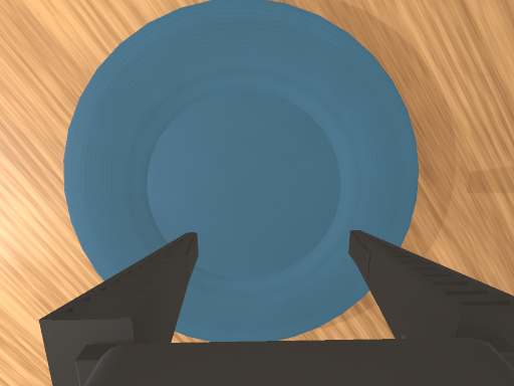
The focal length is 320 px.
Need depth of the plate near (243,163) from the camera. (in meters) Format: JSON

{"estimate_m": 0.23}

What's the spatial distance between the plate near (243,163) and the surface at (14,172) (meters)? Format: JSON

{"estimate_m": 0.16}

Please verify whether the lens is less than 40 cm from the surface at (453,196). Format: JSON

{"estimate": true}

